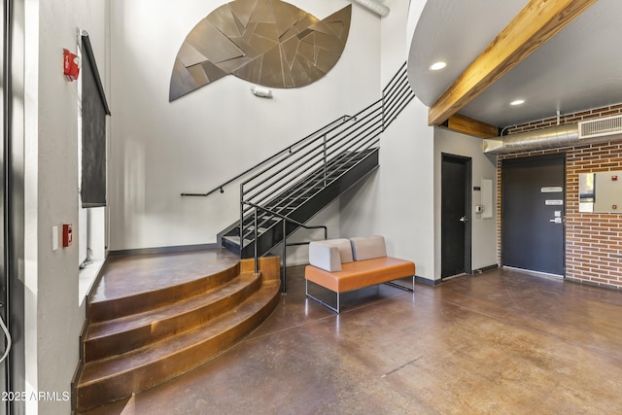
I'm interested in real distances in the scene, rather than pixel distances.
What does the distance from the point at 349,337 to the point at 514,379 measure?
140cm

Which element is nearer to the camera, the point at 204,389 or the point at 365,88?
the point at 204,389

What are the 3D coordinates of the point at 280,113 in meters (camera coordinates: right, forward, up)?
(-0.63, 5.59, 1.94)

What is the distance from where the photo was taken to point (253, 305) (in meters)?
3.16

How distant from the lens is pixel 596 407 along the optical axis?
186 centimetres

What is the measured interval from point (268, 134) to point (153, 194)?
2.37m

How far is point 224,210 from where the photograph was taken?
5043 millimetres

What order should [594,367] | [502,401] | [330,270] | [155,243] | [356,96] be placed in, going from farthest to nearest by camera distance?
[356,96] → [155,243] → [330,270] → [594,367] → [502,401]

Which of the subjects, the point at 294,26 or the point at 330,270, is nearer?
the point at 330,270

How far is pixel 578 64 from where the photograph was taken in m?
3.09

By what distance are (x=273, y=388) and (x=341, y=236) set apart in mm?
4645

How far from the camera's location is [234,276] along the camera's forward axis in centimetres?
361

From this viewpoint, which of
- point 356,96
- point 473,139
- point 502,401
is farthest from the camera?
point 356,96

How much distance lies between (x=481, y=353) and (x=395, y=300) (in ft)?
4.68

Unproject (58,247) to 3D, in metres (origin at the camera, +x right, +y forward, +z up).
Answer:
(-1.44, 1.56, -0.23)

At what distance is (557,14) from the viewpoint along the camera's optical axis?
1.89 m

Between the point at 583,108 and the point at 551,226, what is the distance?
208 centimetres

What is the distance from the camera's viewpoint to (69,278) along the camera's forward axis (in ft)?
5.88

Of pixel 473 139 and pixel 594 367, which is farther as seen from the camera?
pixel 473 139

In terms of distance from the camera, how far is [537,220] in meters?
5.22

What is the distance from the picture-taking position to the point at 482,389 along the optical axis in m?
2.05

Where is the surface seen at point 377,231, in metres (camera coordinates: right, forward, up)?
(1.36, 5.54, -0.50)

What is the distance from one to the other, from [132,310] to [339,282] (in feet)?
7.25
